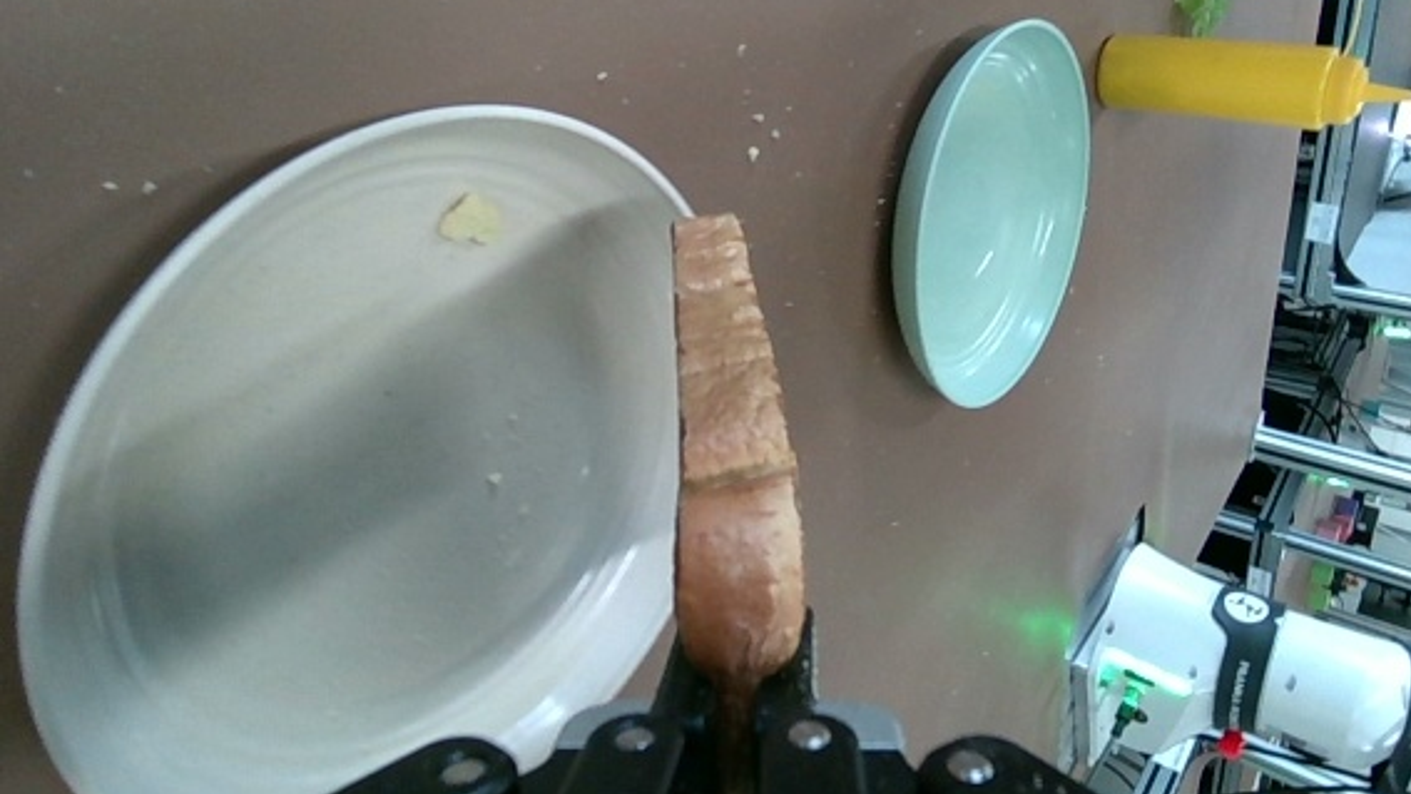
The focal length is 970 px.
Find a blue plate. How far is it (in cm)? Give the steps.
Position in the image: (999, 163)
Endpoints: (956, 402), (1025, 20)
Apparent size = sqrt((1025 - 956)^2 + (402 - 20)^2) = 388 px
Actual size: about 19.7 cm
Depth = focal length * actual size / apparent size = 970 * 19.7 / 388 = 49.2 cm
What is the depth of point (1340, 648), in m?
0.850
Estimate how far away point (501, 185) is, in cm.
26.0
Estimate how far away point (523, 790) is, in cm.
11.3
